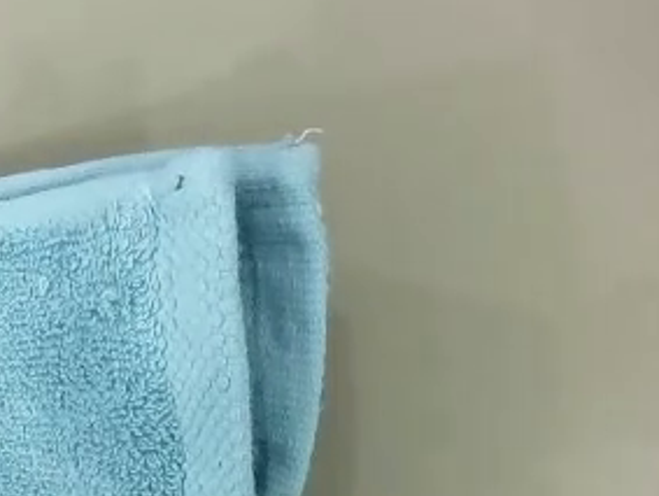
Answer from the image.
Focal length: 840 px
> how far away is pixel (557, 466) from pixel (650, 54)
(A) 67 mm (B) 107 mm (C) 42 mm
(B)
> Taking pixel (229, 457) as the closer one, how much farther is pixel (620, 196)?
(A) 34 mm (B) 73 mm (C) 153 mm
(B)
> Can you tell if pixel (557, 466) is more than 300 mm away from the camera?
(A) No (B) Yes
(A)
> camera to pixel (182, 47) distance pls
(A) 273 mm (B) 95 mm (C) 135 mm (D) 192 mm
(D)
